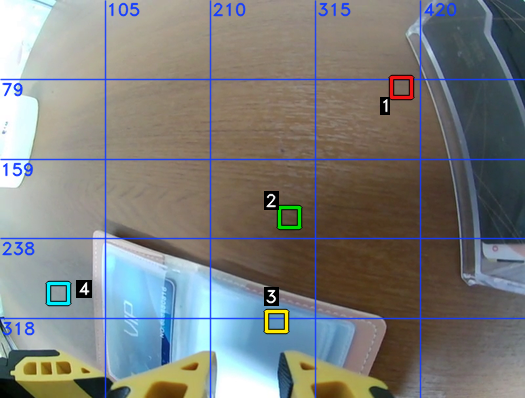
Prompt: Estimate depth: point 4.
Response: 19 cm

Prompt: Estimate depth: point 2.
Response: 11 cm

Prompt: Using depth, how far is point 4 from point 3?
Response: 20 cm

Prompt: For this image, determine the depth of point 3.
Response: 11 cm

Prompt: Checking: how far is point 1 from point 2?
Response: 7 cm

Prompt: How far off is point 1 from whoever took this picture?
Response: 9 cm

